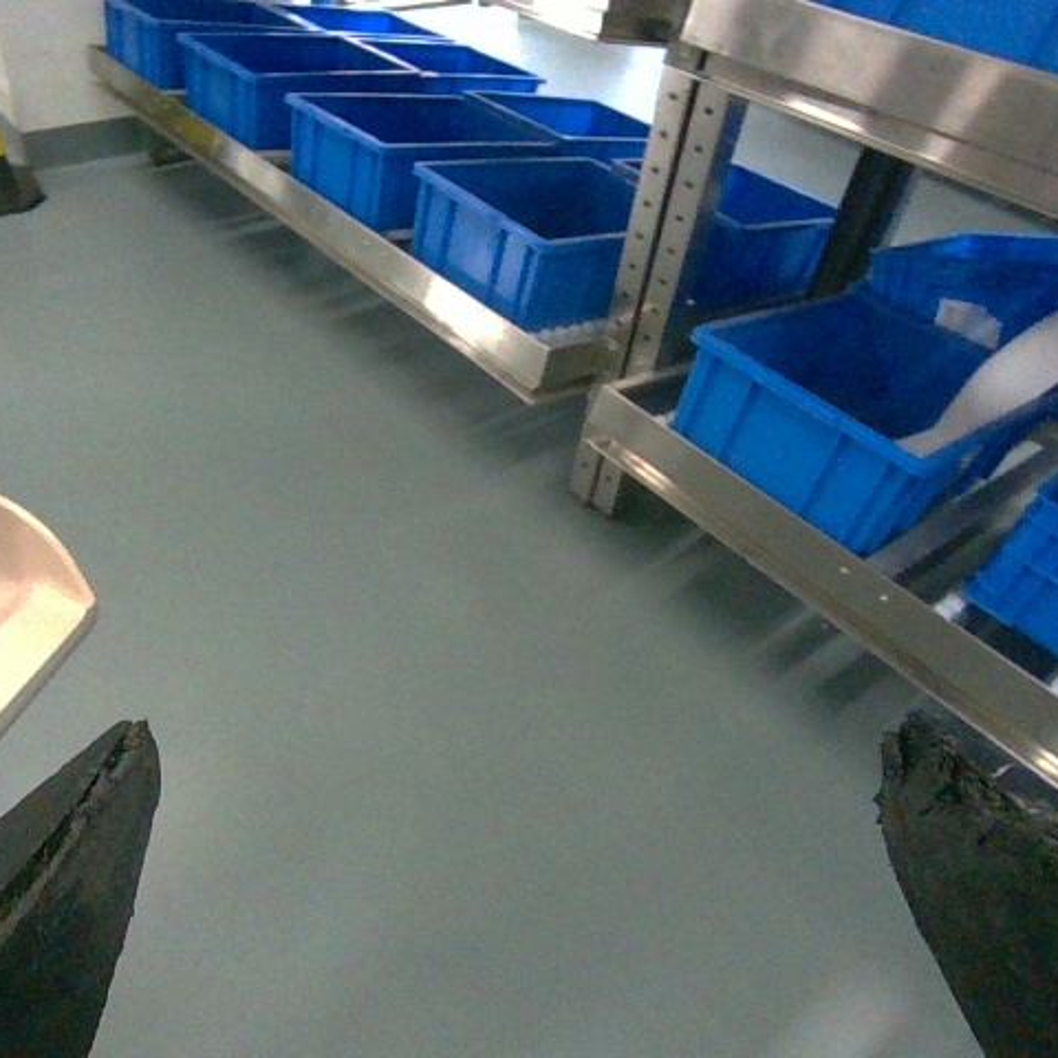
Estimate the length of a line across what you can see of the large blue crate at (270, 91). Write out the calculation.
Real size ≈ 52.4 cm
Edges: (188, 91), (419, 91)
Size in pixels = 419 − 188 = 231 px
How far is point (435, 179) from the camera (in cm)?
145.7
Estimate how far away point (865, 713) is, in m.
1.347
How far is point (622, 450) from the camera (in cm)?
131.0
